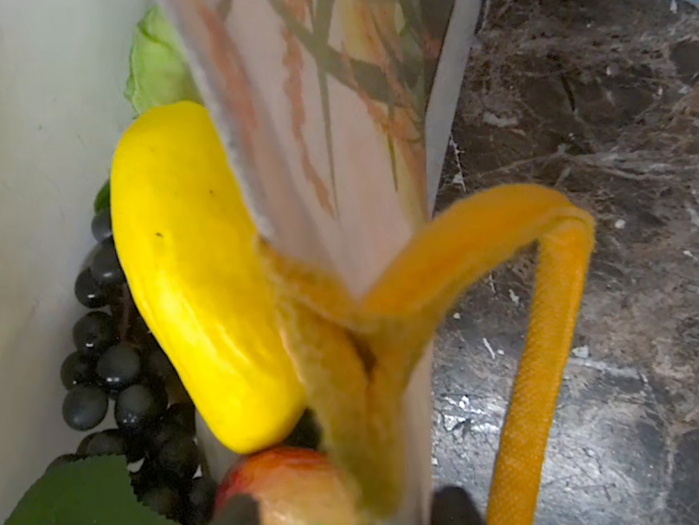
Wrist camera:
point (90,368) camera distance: 26 centimeters
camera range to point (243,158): 7 centimeters
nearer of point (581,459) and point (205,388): point (205,388)
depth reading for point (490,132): 27 centimeters
